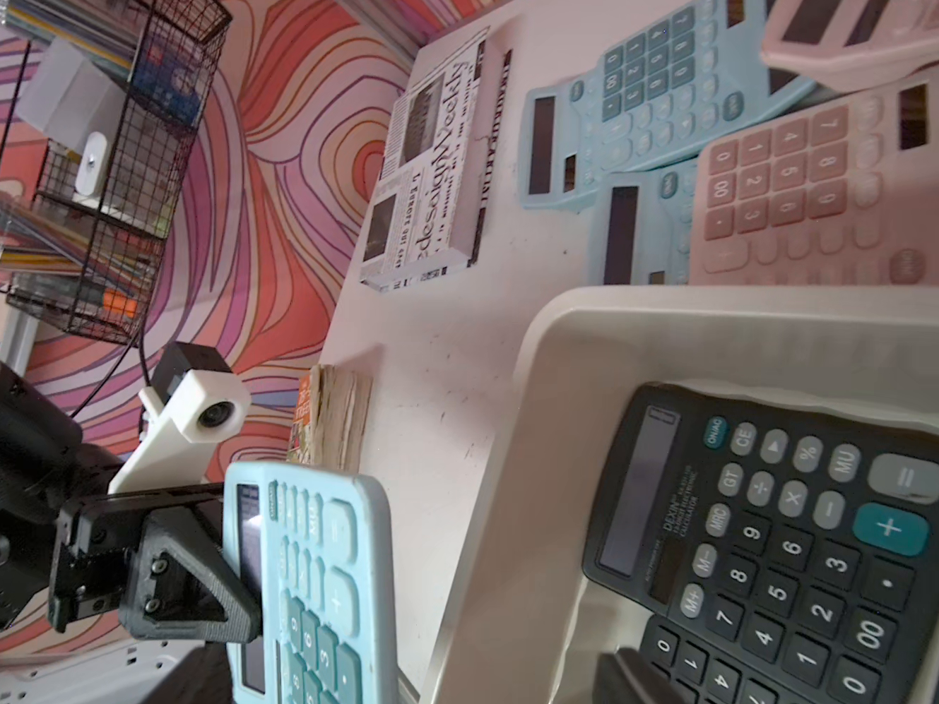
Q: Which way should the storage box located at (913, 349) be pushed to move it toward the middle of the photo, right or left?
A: left
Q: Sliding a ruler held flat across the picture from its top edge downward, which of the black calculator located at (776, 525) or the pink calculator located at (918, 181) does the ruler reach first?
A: the pink calculator
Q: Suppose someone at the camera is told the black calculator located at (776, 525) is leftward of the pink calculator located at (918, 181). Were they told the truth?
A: yes
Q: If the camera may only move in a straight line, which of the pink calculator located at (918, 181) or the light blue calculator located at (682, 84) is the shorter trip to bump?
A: the pink calculator
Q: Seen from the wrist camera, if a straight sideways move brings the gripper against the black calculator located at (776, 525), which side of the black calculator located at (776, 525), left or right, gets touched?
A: left
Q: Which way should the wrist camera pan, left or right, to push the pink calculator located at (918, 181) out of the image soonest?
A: left
